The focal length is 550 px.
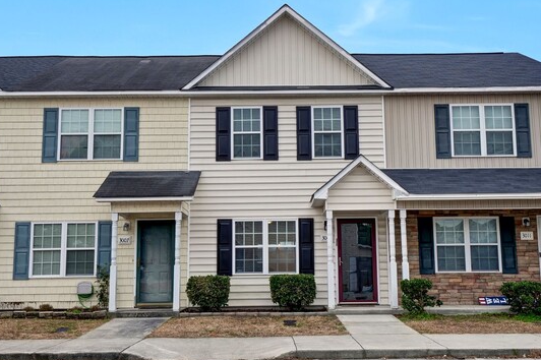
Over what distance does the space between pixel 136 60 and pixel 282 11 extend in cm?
558

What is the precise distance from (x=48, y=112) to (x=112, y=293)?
5189 mm

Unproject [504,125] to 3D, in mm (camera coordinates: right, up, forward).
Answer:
(6384, 1481, 14752)

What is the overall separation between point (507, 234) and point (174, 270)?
338 inches

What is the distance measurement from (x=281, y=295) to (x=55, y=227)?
20.2 feet

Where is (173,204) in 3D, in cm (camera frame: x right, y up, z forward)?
(-234, -60, 1335)

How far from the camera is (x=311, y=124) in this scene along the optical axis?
14.7m

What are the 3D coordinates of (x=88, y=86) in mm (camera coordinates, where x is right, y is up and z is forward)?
(-4887, 2509, 14881)

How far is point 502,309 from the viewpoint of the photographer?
43.3 feet

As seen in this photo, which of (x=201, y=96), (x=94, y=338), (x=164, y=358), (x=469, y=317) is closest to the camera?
(x=164, y=358)

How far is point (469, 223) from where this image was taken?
14.3 meters

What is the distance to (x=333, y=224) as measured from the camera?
14269 millimetres

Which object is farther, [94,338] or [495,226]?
[495,226]

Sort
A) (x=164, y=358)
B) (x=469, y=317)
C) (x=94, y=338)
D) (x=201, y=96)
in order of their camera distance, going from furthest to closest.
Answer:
(x=201, y=96)
(x=469, y=317)
(x=94, y=338)
(x=164, y=358)

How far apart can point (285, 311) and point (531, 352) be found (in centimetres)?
583

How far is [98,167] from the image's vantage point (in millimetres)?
14597

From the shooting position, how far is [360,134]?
48.2ft

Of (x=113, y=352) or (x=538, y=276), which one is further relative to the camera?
(x=538, y=276)

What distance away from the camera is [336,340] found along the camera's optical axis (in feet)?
32.6

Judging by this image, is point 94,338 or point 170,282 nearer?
point 94,338

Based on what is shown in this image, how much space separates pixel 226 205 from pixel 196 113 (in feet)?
8.63

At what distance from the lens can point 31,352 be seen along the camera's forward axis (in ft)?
30.1

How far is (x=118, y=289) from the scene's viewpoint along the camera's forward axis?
14.2 m
